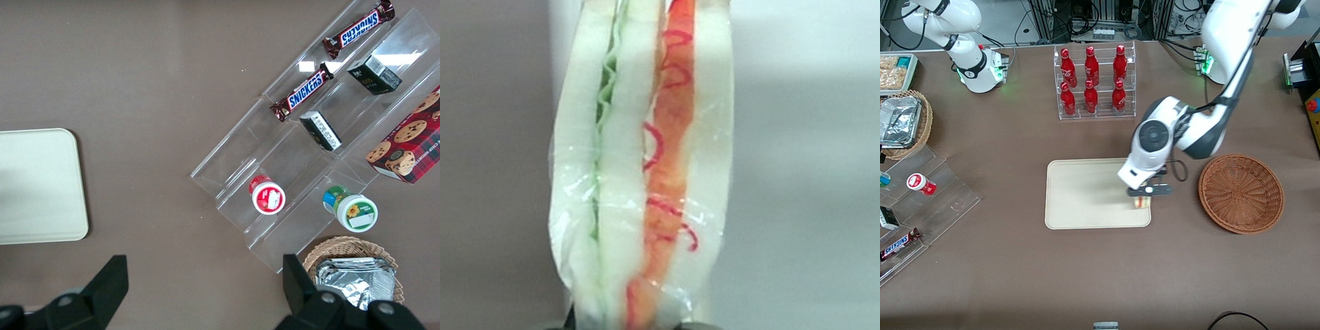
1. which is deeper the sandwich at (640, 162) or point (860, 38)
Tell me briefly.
It's point (860, 38).
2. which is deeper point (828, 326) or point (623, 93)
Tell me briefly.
It's point (828, 326).
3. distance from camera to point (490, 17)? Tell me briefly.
It's 0.264m away.
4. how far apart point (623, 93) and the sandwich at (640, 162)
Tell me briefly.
I get 0.022m.
